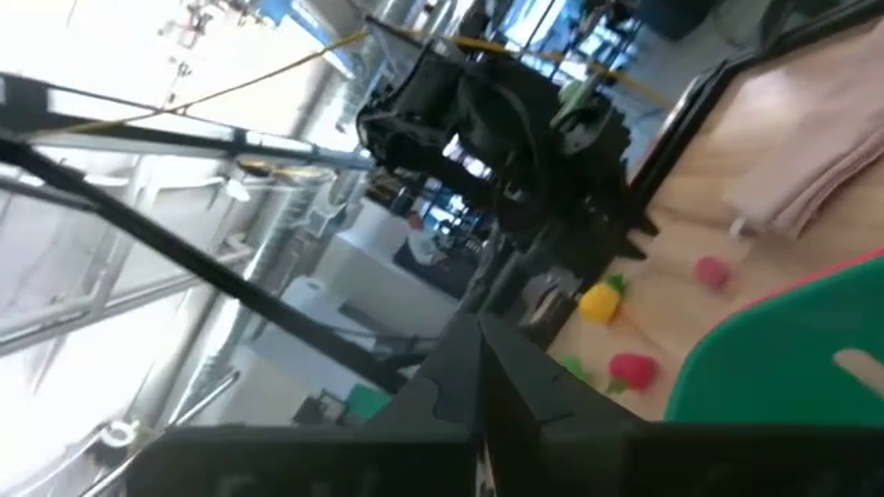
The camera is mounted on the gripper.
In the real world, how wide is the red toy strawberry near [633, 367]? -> 4.5 cm.
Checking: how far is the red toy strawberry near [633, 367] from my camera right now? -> 45.1 cm.
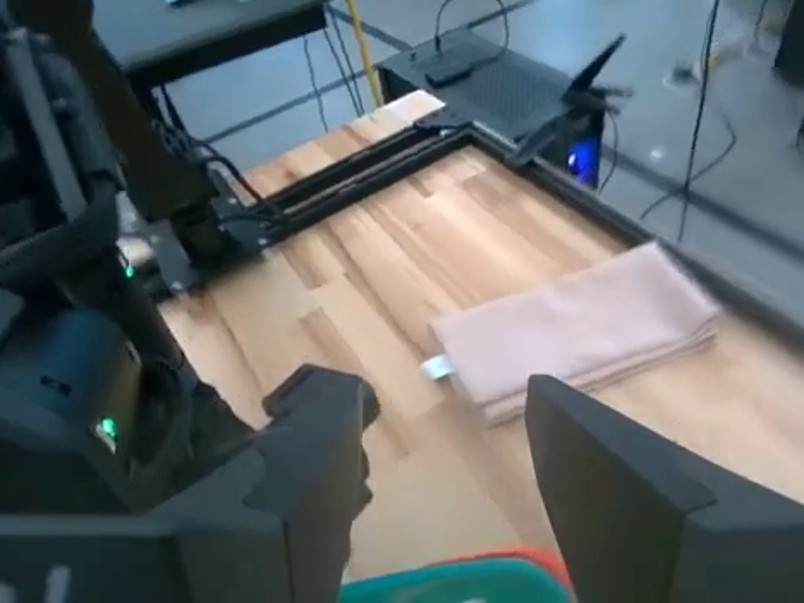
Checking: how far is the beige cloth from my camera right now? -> 50.6 cm.
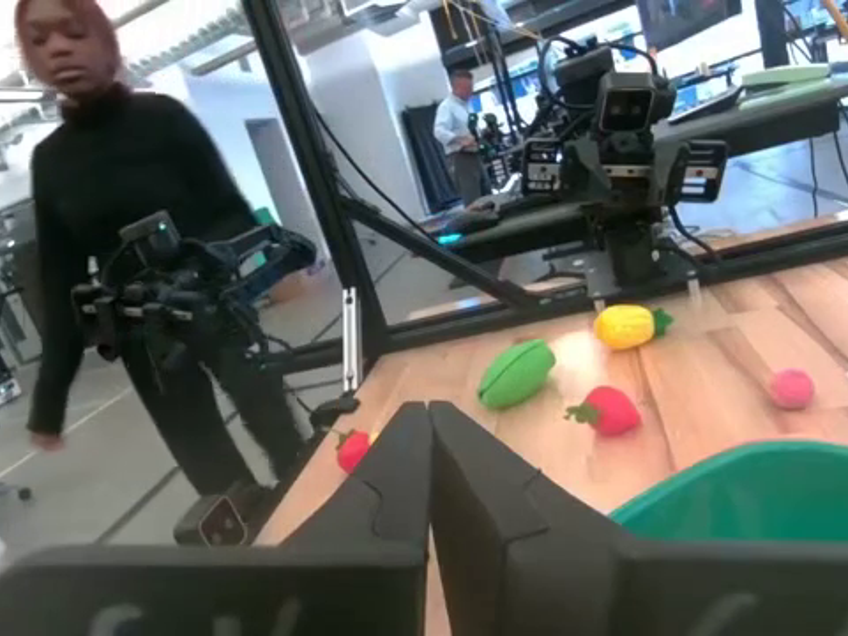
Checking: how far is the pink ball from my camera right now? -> 40.9 cm.
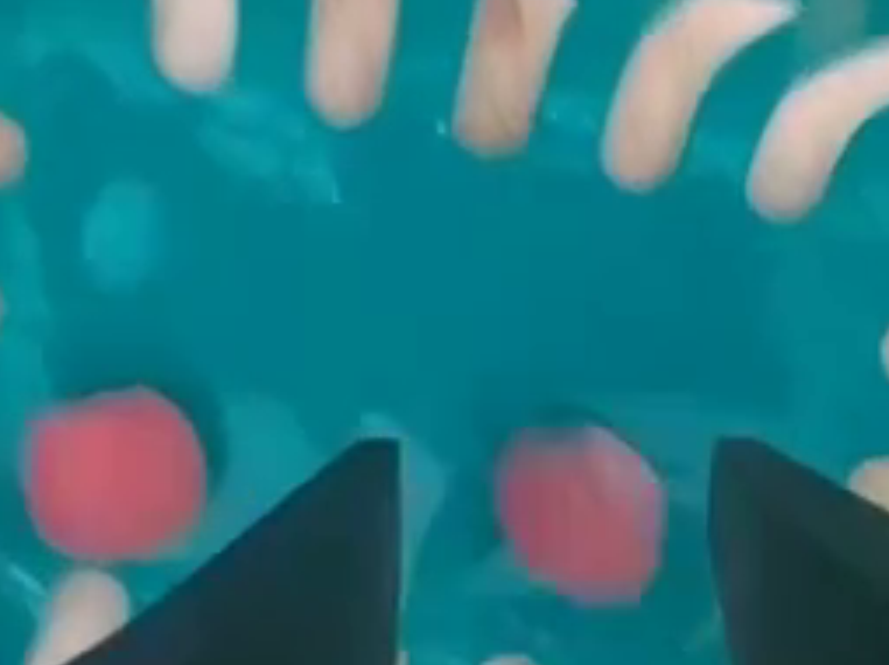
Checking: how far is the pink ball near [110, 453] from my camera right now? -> 19.2 cm.
